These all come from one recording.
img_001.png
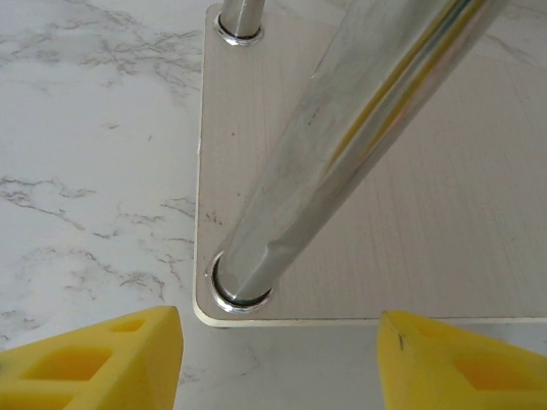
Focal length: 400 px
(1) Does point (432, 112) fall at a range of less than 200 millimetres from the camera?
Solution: No.
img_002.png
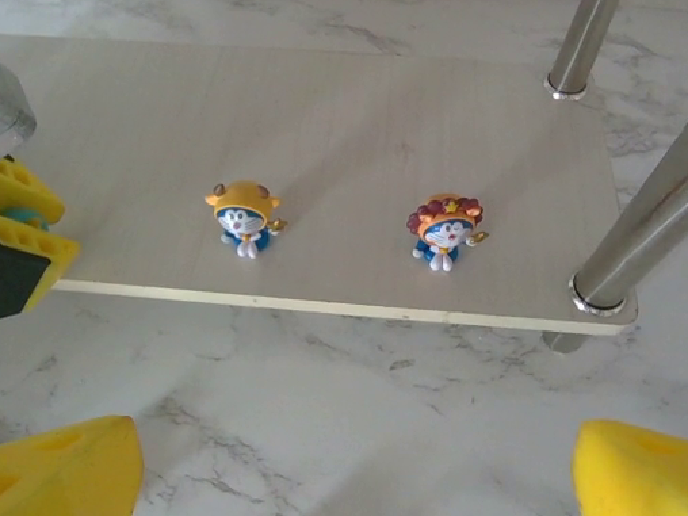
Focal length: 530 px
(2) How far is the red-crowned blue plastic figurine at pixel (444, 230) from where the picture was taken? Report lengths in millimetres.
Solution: The red-crowned blue plastic figurine at pixel (444, 230) has a depth from the camera of 265 millimetres.
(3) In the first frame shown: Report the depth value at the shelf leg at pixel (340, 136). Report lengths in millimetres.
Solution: The depth of the shelf leg at pixel (340, 136) is 69 millimetres.
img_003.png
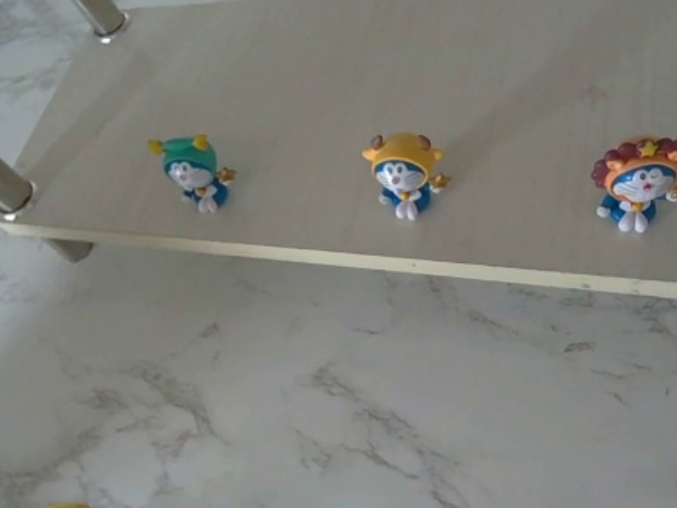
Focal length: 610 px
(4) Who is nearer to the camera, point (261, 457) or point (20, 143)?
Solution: Comparing how far point (261, 457) and point (20, 143) are from the camera, the nearer is point (261, 457).
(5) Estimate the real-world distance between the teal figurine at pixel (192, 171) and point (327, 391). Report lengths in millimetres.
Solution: The estimated distance from point (327, 391) to the teal figurine at pixel (192, 171) is 145 millimetres.
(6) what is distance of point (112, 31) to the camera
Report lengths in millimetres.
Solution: The camera is separated from point (112, 31) by 476 millimetres.
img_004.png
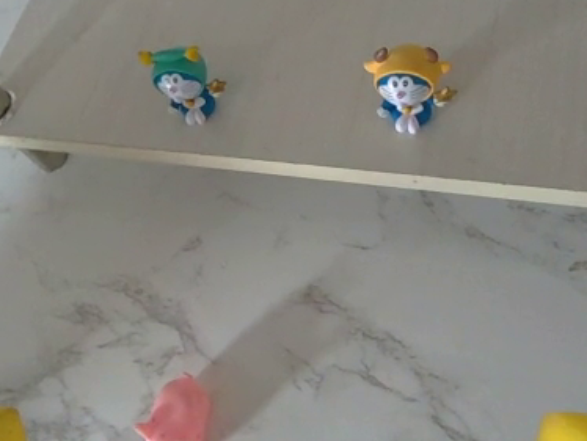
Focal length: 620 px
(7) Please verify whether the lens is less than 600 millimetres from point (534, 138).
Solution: Yes.
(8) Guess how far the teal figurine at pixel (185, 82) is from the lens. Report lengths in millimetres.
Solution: The scene depth at the teal figurine at pixel (185, 82) is 318 millimetres.
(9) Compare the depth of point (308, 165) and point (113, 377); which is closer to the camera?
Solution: Out of point (308, 165) and point (113, 377), closest to the camera is point (308, 165).
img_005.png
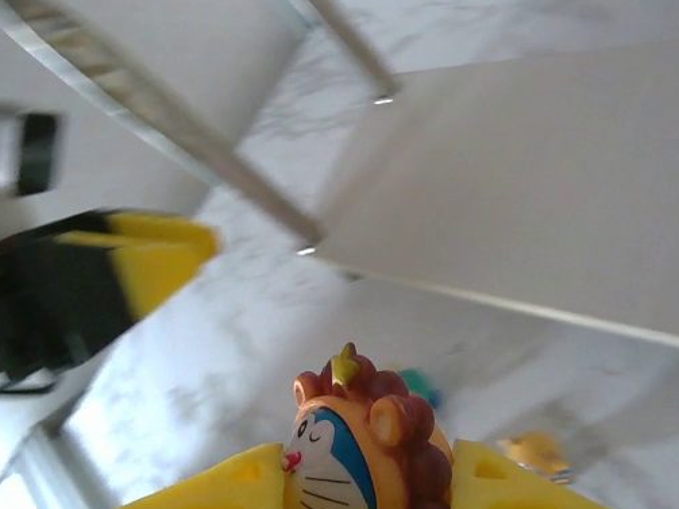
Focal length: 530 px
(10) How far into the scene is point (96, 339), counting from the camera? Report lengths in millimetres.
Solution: Point (96, 339) has a depth from the camera of 244 millimetres.
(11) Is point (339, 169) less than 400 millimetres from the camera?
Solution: No.
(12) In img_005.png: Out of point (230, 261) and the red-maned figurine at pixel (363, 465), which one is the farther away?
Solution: Between point (230, 261) and the red-maned figurine at pixel (363, 465), the more distant from the lens is point (230, 261).
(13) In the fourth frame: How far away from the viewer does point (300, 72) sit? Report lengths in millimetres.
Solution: The camera sees point (300, 72) at a depth of 344 millimetres.
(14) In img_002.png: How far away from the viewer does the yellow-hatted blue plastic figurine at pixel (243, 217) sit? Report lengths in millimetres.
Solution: In camera coordinates, the yellow-hatted blue plastic figurine at pixel (243, 217) has a depth of 273 millimetres.
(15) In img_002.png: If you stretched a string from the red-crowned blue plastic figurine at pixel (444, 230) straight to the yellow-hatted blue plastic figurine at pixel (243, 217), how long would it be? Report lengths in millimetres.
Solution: The segment joining the red-crowned blue plastic figurine at pixel (444, 230) and the yellow-hatted blue plastic figurine at pixel (243, 217) has a length of 102 millimetres.
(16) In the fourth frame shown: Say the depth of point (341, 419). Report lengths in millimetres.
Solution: Point (341, 419) sits 324 millimetres from the camera.
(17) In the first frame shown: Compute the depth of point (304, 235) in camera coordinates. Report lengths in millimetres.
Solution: The estimated depth of point (304, 235) from the camera is 111 millimetres.
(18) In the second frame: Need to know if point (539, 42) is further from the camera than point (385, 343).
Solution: Yes.
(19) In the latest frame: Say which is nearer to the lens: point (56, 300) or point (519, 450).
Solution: Depth-wise, of point (56, 300) and point (519, 450), the nearer is point (56, 300).
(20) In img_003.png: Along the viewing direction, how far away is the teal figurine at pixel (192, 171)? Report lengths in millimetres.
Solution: The z-distance from the camera to the teal figurine at pixel (192, 171) is 333 millimetres.
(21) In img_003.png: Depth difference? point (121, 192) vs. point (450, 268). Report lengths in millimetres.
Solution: Point (121, 192) sits deeper in the scene than point (450, 268), by 83 millimetres.
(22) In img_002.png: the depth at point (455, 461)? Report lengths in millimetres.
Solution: From where the picture was taken, point (455, 461) is about 307 millimetres away.
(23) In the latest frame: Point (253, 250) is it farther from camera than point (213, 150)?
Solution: Yes.
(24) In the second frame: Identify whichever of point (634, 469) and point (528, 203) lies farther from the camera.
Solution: Of point (634, 469) and point (528, 203), the camera is farther from point (528, 203).
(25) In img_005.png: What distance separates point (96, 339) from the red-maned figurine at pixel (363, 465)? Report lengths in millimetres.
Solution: As the crow flies, point (96, 339) to the red-maned figurine at pixel (363, 465) is 206 millimetres.
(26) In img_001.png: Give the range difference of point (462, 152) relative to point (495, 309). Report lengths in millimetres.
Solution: Seen from the camera, point (462, 152) lies further off than point (495, 309) by about 45 millimetres.
